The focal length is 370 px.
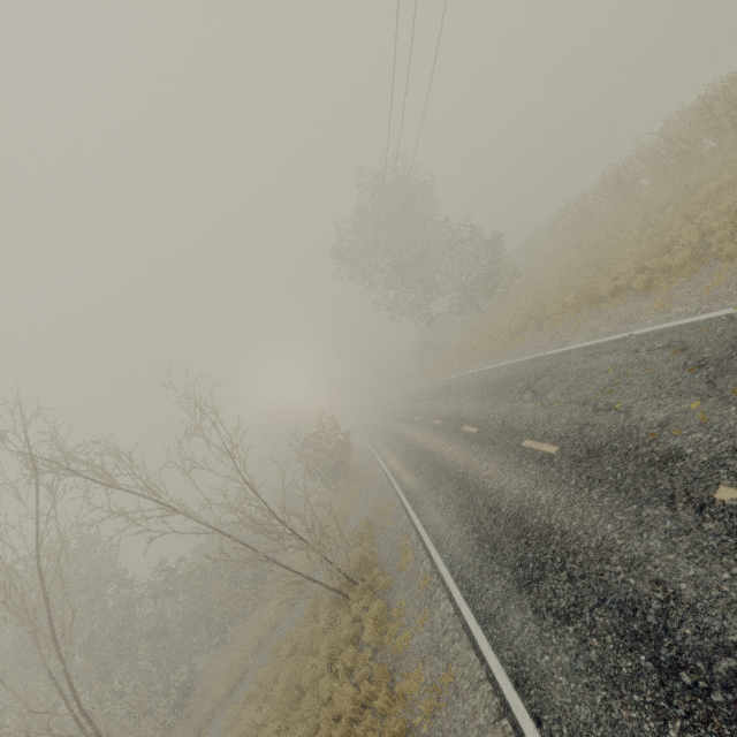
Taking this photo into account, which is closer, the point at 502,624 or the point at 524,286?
the point at 502,624

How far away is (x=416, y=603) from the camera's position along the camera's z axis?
8.83m

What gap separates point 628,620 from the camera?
428 cm

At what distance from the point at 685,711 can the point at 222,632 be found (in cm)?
2687

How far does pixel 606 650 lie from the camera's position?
4.27 meters

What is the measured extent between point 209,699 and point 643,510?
22397mm

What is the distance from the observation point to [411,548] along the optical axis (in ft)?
36.8

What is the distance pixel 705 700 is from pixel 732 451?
2815mm

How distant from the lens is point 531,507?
726cm

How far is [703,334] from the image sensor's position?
6.76 meters

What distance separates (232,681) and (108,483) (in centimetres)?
1357

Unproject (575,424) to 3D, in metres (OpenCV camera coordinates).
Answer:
(4.49, 1.21, 8.01)

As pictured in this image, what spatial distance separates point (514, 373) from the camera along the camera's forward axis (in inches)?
553

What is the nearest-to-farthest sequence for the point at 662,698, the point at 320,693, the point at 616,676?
the point at 662,698 → the point at 616,676 → the point at 320,693

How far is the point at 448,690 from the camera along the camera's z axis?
6133 millimetres

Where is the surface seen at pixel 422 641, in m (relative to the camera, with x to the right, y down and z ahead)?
(1.11, 5.66, 7.62)

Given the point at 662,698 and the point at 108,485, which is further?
the point at 108,485

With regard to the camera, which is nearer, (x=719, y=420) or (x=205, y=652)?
(x=719, y=420)

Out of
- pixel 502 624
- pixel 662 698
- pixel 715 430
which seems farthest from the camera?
pixel 502 624

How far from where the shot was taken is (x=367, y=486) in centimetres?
2297

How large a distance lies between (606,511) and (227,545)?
105 ft
